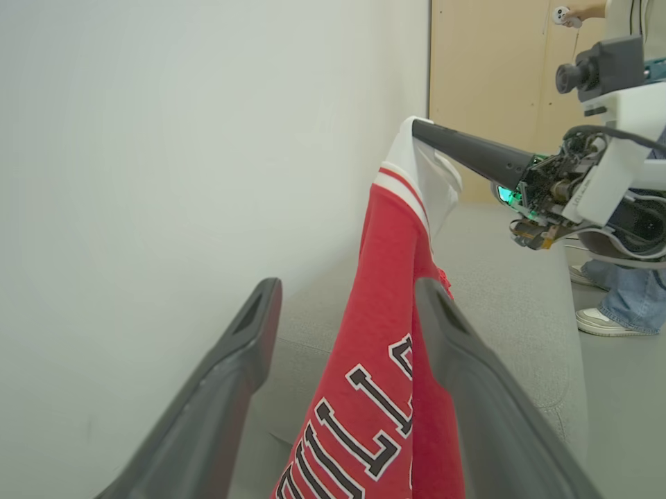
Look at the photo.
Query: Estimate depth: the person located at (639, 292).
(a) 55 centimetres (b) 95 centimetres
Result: b
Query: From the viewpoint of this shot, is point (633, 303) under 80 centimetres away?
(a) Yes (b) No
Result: b
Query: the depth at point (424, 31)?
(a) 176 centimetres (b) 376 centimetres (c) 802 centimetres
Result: a
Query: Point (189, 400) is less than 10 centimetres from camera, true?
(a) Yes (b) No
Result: a
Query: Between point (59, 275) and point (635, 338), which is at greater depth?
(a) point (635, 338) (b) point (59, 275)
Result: a
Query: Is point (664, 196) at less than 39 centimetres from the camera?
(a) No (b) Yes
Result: b
